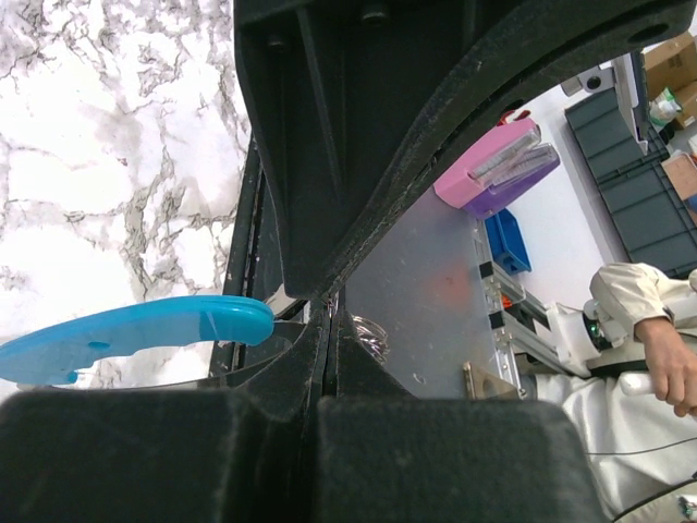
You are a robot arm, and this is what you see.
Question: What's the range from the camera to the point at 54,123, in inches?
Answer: Around 12.3 inches.

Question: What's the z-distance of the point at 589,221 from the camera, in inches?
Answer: The point at 589,221 sits about 92.9 inches away.

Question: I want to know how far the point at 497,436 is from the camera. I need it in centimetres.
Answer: The depth is 3.2 centimetres.

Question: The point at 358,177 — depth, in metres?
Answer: It's 0.113 metres away.

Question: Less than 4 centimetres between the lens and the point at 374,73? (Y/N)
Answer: N

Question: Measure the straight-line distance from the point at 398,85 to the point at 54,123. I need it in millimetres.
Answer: Looks like 318 millimetres.

